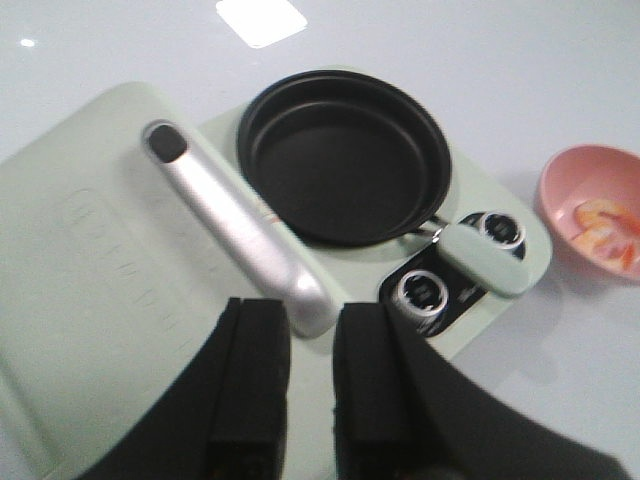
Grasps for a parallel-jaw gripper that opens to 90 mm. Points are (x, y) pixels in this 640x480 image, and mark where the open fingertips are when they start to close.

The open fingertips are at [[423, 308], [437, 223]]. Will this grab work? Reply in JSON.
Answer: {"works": false, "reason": "slips"}

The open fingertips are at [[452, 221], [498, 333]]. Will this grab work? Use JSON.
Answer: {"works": true}

